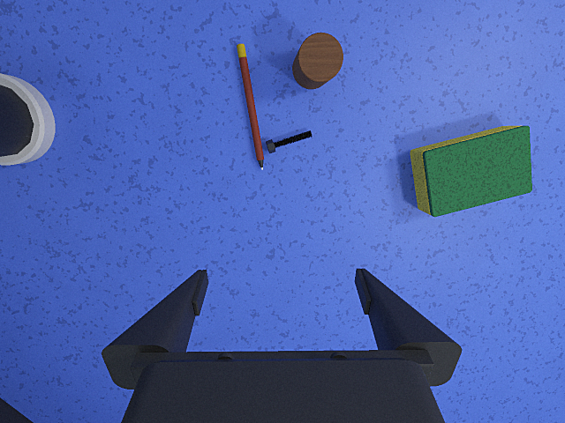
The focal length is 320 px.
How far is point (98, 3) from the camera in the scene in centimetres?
31.3

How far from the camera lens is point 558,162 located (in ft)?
1.262

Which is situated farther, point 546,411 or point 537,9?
point 546,411

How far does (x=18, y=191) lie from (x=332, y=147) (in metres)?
0.352

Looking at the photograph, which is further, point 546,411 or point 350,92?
point 546,411

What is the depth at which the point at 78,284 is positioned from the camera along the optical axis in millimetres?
382

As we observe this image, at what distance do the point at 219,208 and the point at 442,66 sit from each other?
0.294 metres

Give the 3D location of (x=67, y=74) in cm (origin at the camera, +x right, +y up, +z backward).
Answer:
(-22.0, 14.1, -32.6)

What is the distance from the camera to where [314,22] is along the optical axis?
0.330 m

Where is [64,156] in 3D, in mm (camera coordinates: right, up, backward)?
(-237, 60, -346)

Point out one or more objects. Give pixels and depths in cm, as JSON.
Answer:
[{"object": "bolt", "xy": [287, 141], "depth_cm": 34.9}, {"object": "pen", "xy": [250, 103], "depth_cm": 33.7}, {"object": "cylinder", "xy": [317, 61], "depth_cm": 28.7}, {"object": "sponge", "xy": [472, 170], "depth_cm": 34.2}]

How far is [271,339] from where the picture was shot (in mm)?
419

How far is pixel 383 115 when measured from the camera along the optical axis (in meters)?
0.357

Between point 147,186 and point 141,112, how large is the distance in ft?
0.262

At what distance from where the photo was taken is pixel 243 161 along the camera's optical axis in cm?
36.0

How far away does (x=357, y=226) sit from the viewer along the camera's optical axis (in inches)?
15.27

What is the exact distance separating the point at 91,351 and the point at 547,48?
0.647 metres

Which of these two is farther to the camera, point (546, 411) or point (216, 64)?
point (546, 411)
